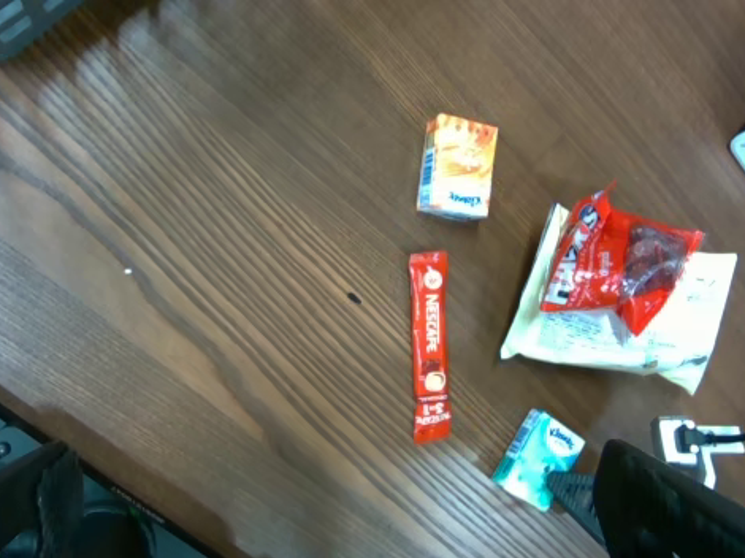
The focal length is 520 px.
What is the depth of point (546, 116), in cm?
45.2
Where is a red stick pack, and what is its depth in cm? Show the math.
Location: (427, 263)
Opposite edges: (428, 253), (432, 441)
Apparent size = sqrt((432 - 428)^2 + (441 - 253)^2) = 188 px
Physical size: about 15.7 cm
Distance = focal length * physical size / apparent size = 520 * 15.7 / 188 = 43.4 cm
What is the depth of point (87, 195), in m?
0.348
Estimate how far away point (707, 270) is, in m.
0.459
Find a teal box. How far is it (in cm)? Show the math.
Location: (547, 446)
Opposite edges: (517, 497), (560, 423)
Apparent size = sqrt((560 - 517)^2 + (497 - 423)^2) = 86 px
Physical size: about 7.4 cm
Distance = focal length * physical size / apparent size = 520 * 7.4 / 86 = 44.7 cm
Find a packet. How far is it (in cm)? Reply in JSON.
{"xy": [620, 252], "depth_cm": 39.5}
